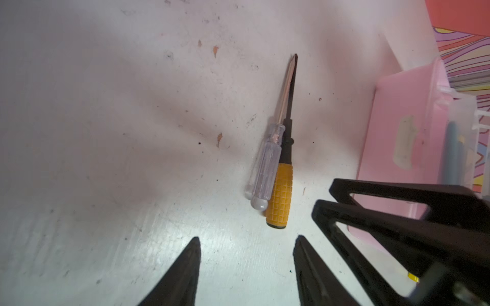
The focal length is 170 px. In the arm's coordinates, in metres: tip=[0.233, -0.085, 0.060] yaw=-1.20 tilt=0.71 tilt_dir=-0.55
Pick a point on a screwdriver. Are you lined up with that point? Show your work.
Screwdriver: pixel (271, 152)
Going straight down, the gripper lands at: (207, 214)
Offset right in the picture ≈ 0.056 m
Offset up in the picture ≈ 0.045 m
Picture right, in the arm's axes = (cos(yaw), sin(yaw)) = (cos(-1.20), sin(-1.20)) = (0.362, -0.932)
Picture up, in the arm's axes = (-sin(yaw), cos(yaw)) = (0.932, 0.362)
Move = offset right · picture right + offset up · picture up = 0.056 · (0.362, -0.932) + 0.045 · (0.932, 0.362) = (0.062, -0.036) m
Target = tip + move = (0.233, -0.085) + (0.062, -0.036) = (0.295, -0.121) m
Distance to move = √(0.062² + (-0.036)²) = 0.072 m
Lined up (within 0.02 m)? 0.072 ≥ 0.02, so no
